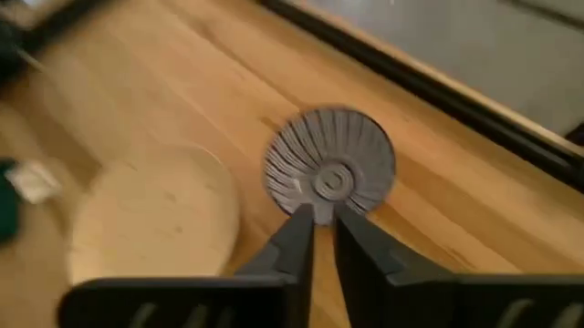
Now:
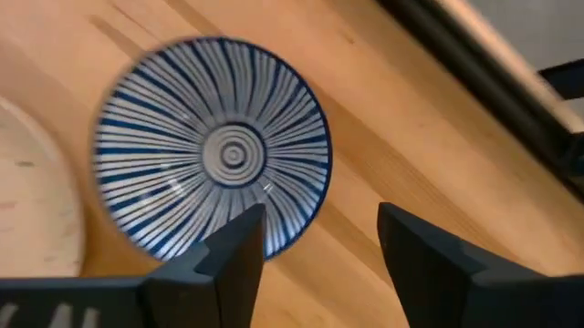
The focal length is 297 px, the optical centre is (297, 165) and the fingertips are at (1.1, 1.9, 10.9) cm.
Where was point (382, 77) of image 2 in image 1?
[431, 139]
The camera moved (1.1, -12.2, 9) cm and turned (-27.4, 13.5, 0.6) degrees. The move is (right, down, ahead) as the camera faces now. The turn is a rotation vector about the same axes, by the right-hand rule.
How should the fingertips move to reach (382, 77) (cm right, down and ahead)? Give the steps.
Match in image 1: (431, 139)
Lens distortion: small
With the camera's turn undone = (431, 139) rotated by (27.4, -13.5, -0.6) degrees = (367, -16)
Disparity in y = -16 - 77 = -93 px
Pixels from centre = -16 - 165 = -181 px
Depth = (focal length * move down - pixels from centre * move ahead) / disparity = (297 * (-12.2) - (-181) * 9) / (-93) = (-3623.4 - (-1629)) / (-93) = -1994.4 / (-93) = 21.4 cm
Right of the camera = (x - centre x) * depth / focal length = (382 - 297) * 21.4 / 297 = 6.1 cm
Down from the camera = (y - centre y) * depth / focal length = (77 - 165) * 21.4 / 297 = -6.3 cm
Offset = (right, down, depth) - fingertips = (6.1, -6.3, 21.4) - (1.1, 1.9, 10.9) = (5.0, -8.2, 10.5) cm
Between the fingers? no
